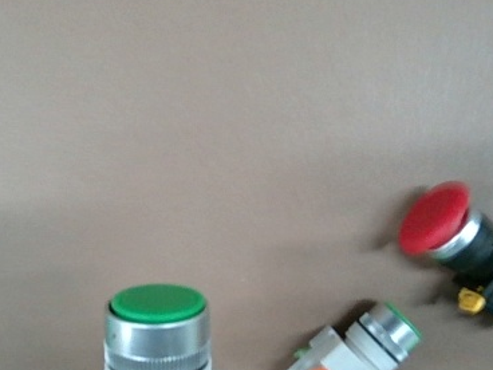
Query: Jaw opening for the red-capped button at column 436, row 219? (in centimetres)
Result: Around 3.8cm
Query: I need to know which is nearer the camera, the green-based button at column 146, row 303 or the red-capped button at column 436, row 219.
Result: The green-based button
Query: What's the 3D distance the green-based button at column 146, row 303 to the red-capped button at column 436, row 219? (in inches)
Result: Around 6.1in
